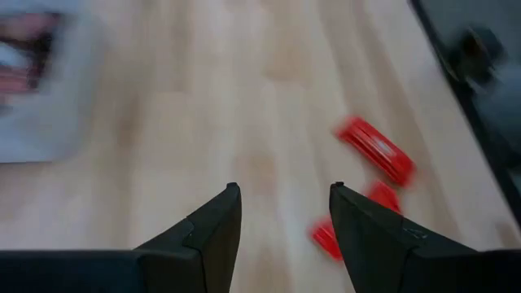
1. How far are you from the red candies at [374, 150]? Measure from the fingertips. Tell me briefly.
Estimated at 186mm.
